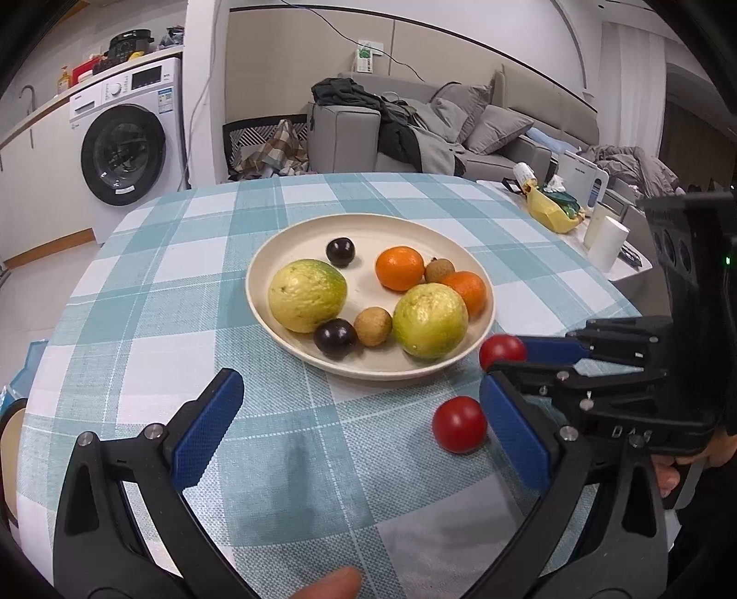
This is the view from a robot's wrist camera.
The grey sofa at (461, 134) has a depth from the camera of 133 cm.
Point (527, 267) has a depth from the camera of 30 cm.
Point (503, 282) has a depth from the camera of 27 cm.
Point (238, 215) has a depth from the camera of 34 cm.
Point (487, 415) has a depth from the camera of 10 cm.
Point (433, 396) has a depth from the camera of 17 cm.
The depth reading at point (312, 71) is 134 cm.
